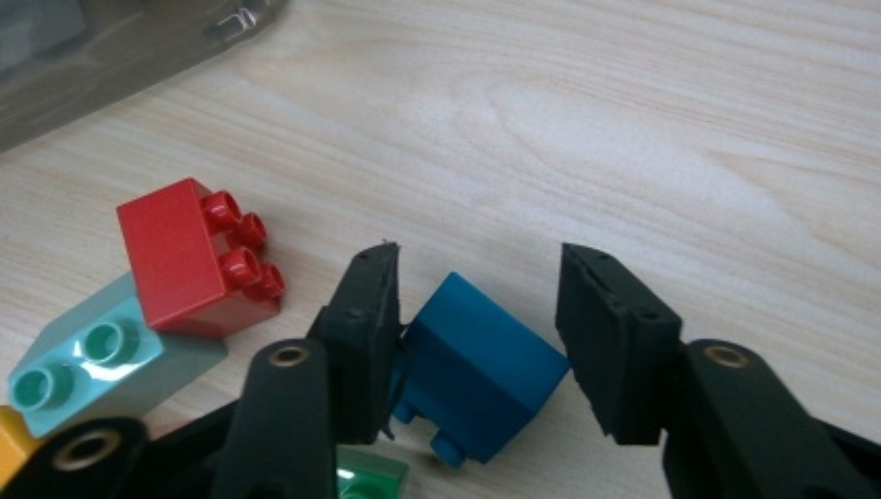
[request] width of the blue brick at x=483, y=364? (Unit: millimeters) Just the number.
[reply] 29
[request] Give me the range from the camera to the mint brick at x=94, y=358. (Unit: millimeters) Just the number.
[reply] 95
[request] From the camera, how far is the red brick at x=194, y=260? (Unit: millimeters) Just the number.
[reply] 102
